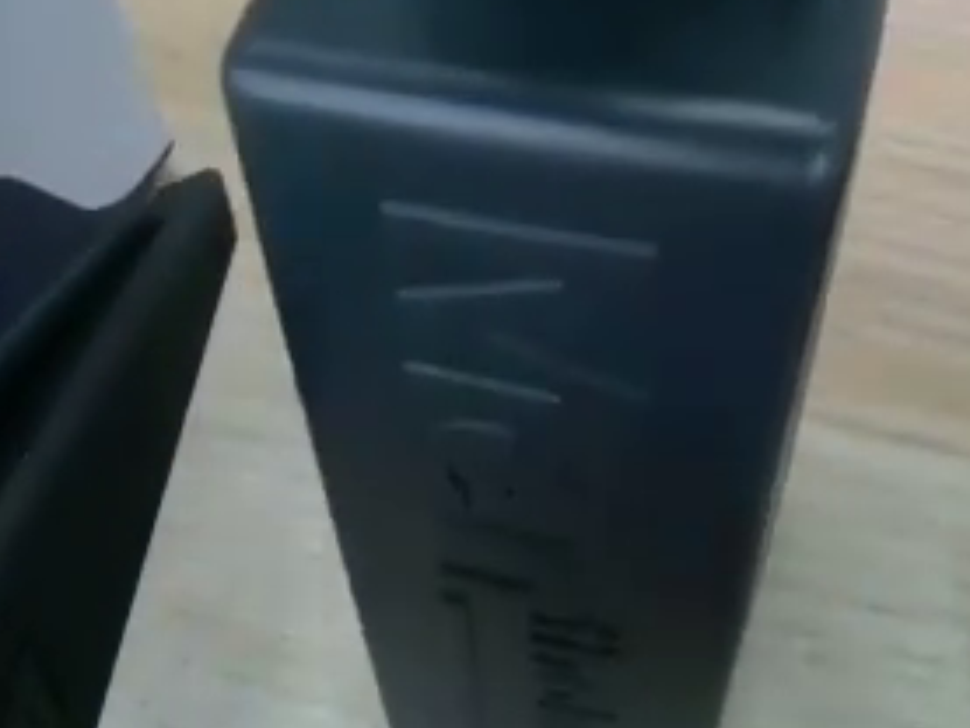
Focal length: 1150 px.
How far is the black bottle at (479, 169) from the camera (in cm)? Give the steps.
Physical size ~ 3.6 cm
Endpoints: (235, 120), (836, 241)
Apparent size = sqrt((836 - 235)**2 + (241 - 120)**2) = 613 px
Depth = focal length * physical size / apparent size = 1150 * 3.6 / 613 = 6.8 cm
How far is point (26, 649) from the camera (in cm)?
7.6
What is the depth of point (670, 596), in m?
0.094
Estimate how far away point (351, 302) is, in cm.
7.7
